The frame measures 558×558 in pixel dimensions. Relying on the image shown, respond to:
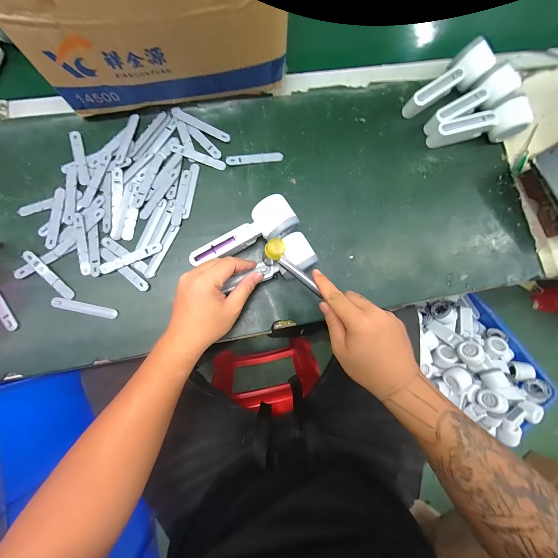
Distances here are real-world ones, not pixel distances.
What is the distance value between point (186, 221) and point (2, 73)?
409 mm

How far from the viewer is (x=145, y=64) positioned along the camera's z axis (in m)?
0.320

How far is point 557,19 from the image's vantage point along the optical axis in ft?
3.793

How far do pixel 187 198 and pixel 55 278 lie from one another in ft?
0.753

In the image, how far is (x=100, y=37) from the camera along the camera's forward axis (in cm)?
28.4

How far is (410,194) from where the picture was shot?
432 mm

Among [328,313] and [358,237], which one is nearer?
[328,313]

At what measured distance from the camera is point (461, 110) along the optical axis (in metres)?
0.415

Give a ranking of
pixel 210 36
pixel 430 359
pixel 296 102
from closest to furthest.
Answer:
pixel 210 36 < pixel 296 102 < pixel 430 359

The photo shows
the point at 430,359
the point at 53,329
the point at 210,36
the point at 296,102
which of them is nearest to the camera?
the point at 210,36

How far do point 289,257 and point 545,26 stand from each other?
6.463ft

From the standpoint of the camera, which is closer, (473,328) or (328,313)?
(328,313)

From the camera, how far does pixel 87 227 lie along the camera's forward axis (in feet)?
1.234

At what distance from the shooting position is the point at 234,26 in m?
0.300

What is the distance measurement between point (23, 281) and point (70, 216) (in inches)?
4.54

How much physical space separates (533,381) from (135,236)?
1.148 m

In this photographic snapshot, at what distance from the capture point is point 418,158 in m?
0.444

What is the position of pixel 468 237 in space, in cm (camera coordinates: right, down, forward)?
(32.7, -7.2, 42.0)

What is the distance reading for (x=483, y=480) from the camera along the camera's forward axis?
239mm

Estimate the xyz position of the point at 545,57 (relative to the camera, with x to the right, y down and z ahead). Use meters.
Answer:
(0.507, -0.421, 0.464)

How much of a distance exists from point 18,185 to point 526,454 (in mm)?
1938

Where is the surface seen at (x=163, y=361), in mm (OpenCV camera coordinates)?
(-133, 95, 281)

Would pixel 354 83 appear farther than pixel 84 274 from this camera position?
Yes
